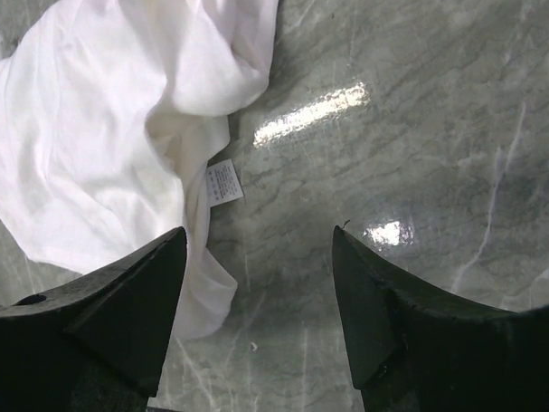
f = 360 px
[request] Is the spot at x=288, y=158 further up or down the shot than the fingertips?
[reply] Up.
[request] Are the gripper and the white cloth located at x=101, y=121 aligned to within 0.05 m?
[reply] No.
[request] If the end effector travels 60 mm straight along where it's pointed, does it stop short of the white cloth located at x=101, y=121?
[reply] Yes.
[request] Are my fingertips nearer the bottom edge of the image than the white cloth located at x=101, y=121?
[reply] Yes.
